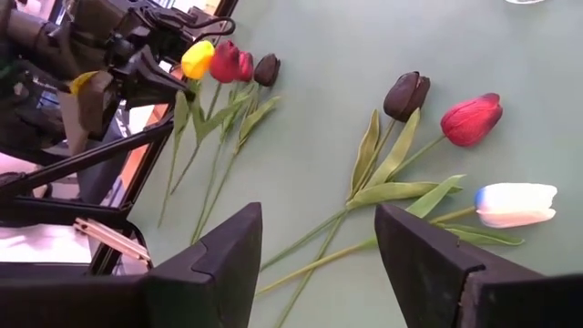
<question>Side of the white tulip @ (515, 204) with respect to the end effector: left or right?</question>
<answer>right</answer>
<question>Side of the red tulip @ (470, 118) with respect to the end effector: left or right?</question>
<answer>right</answer>
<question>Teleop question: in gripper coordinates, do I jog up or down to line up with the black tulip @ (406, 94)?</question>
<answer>up</answer>
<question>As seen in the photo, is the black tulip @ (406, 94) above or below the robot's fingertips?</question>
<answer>above</answer>
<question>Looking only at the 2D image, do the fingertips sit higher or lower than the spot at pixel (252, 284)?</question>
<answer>higher</answer>
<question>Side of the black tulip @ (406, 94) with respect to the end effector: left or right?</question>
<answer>right</answer>
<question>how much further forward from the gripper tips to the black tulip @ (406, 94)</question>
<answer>~17.8 centimeters</answer>
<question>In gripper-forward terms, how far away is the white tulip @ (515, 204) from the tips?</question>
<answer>~8.1 centimeters</answer>
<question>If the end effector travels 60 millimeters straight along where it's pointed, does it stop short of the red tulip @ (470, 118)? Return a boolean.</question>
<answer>true</answer>
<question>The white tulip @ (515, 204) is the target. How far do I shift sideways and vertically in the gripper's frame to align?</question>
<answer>right: 13.7 centimeters, down: 4.0 centimeters</answer>
